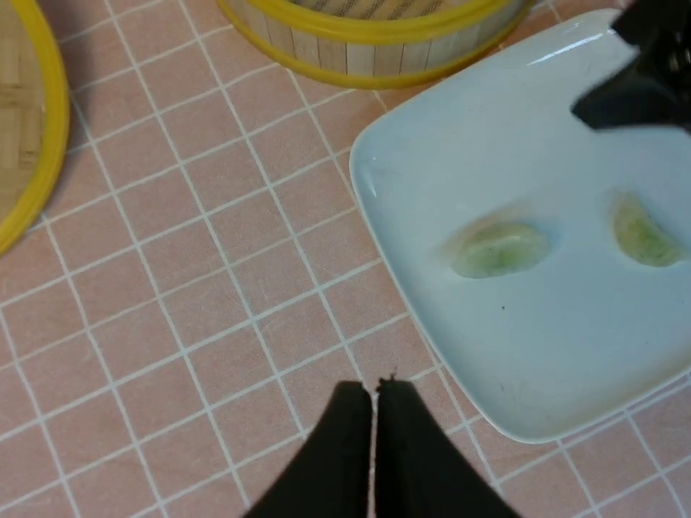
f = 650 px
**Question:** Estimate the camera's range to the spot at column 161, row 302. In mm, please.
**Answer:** 423

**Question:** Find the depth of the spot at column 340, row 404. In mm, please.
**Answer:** 104

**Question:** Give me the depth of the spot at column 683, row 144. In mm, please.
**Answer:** 442

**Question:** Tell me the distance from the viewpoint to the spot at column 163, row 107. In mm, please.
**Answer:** 451

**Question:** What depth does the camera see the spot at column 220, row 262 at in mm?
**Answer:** 429

